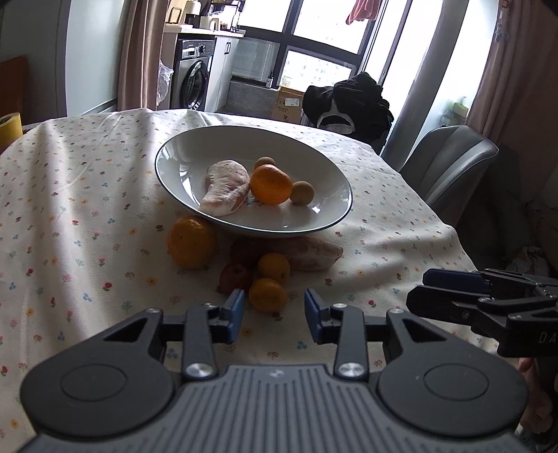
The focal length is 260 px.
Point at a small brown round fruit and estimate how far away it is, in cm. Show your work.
Location: (303, 191)
Endpoints: (299, 204), (306, 182)
Span in the image = √((306 − 299)² + (204 − 182)²) = 23 px
Real span ≈ 2.5 cm
Distance = focal length × real span ÷ span in the image = 260 × 2.5 ÷ 23 = 28.3 cm
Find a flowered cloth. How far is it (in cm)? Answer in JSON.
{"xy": [88, 214], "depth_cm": 20.1}
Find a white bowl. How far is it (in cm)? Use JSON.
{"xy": [183, 161], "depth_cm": 26.7}
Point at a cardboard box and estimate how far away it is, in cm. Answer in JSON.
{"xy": [287, 110], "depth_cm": 227.6}
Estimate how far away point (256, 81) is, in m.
2.520
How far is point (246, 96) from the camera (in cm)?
252.7
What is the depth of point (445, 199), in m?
0.817
